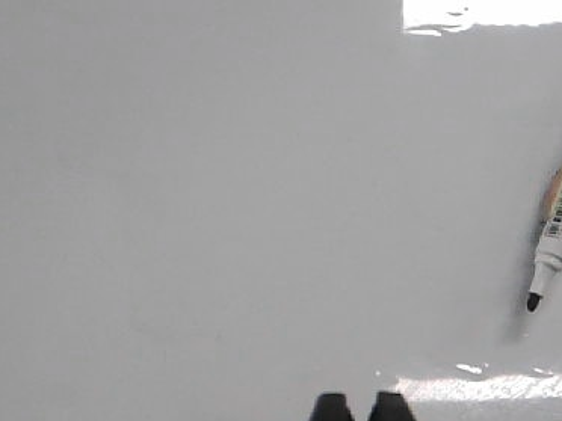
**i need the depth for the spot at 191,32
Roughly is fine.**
15 inches.

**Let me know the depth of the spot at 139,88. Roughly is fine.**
15 inches.

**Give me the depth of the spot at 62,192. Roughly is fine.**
14 inches.

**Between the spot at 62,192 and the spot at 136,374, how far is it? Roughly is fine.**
4 inches.

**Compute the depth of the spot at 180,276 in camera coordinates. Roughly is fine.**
14 inches.

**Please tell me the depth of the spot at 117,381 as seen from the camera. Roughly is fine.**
13 inches.

